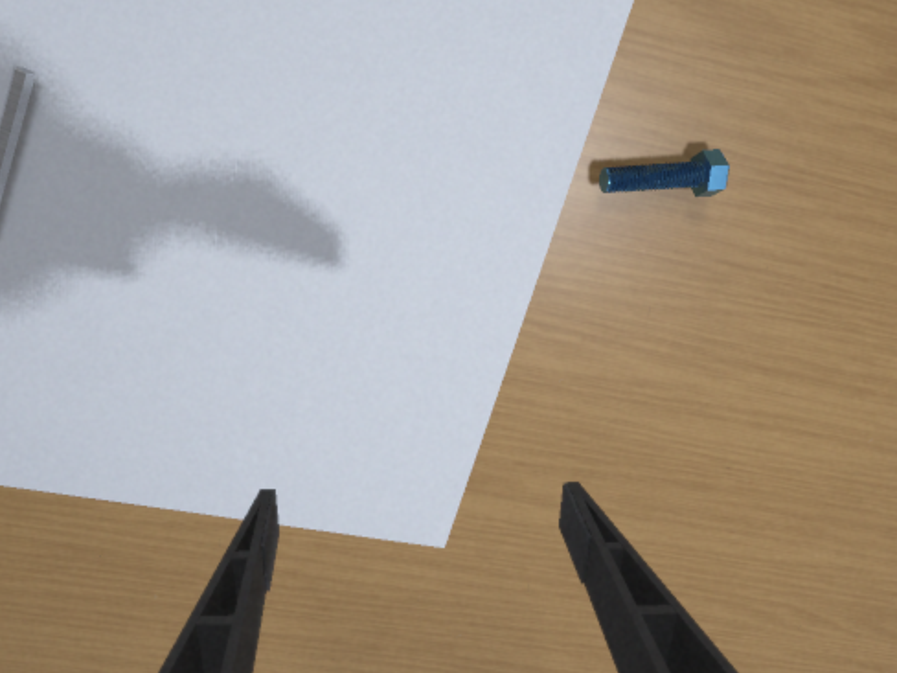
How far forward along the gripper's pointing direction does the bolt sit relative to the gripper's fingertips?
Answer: 123 mm.
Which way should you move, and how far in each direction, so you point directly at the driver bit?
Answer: Left: 141 mm and up: 64 mm.
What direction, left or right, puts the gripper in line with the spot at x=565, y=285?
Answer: Right.
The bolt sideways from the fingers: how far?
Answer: Right: 101 mm.
